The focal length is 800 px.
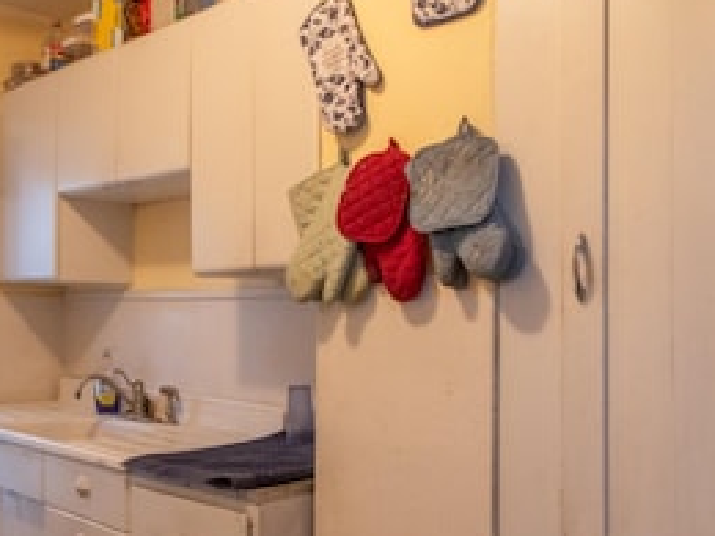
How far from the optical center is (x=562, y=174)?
1410 mm

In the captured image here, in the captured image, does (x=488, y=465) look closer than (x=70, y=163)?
Yes

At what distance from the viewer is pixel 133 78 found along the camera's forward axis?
2.48m

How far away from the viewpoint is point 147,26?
2570 mm

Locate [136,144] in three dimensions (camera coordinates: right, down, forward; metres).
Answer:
(-0.70, -0.38, 2.46)

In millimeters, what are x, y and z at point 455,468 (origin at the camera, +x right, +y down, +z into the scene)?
(177, 381, 1525)

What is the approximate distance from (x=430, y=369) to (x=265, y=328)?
1.03 metres

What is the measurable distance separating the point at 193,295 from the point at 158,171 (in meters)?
0.52

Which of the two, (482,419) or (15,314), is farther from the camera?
(15,314)

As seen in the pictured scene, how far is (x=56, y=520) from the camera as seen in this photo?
2191 mm

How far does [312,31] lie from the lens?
181 cm

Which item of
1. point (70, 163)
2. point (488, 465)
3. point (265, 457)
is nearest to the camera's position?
point (488, 465)

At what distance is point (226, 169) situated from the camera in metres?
2.14

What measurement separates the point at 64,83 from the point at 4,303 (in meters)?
0.99

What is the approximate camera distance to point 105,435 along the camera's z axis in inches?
107

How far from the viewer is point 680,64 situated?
1295 mm

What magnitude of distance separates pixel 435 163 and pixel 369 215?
17 centimetres

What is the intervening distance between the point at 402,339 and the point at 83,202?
170 centimetres

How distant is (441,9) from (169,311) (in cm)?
163

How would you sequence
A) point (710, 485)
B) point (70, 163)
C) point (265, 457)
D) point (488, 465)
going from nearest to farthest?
point (710, 485), point (488, 465), point (265, 457), point (70, 163)

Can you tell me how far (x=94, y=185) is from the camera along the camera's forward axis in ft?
8.67

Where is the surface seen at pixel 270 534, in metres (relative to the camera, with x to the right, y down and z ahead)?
(-0.20, 0.60, 1.74)

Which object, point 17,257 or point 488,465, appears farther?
point 17,257
